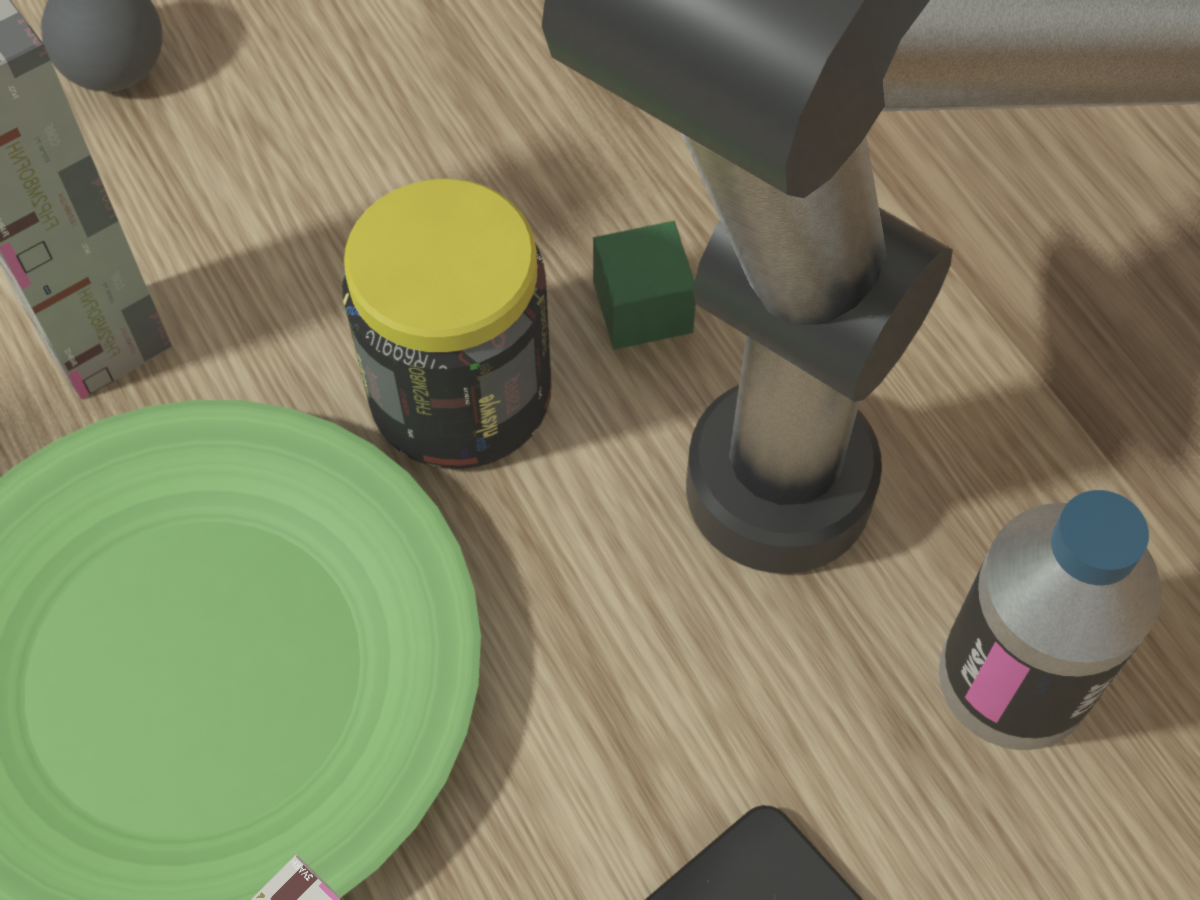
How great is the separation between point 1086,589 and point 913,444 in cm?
17.6

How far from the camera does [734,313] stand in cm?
58.4

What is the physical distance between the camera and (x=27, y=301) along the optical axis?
0.691m

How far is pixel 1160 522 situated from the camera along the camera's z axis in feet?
2.396

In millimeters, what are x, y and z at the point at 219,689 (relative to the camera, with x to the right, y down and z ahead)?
(-155, 98, 692)

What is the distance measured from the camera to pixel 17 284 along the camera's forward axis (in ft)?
2.248

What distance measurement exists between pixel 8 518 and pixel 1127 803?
473mm

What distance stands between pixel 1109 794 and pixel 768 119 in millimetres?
411

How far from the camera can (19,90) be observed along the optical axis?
60.3 cm

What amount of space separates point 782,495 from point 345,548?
18.5cm

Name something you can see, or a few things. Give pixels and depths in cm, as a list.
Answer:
- ball (102, 41): 80.0 cm
- plate (222, 655): 69.9 cm

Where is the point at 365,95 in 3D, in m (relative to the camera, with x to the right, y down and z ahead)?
(-0.116, -0.176, 0.843)

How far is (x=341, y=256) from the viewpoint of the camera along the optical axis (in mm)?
797

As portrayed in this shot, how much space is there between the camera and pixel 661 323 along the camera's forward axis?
0.762m

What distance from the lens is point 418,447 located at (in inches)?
28.59

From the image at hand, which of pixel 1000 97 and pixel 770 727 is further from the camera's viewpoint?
pixel 770 727

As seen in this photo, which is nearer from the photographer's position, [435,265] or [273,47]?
[435,265]

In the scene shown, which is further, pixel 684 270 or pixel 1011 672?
pixel 684 270
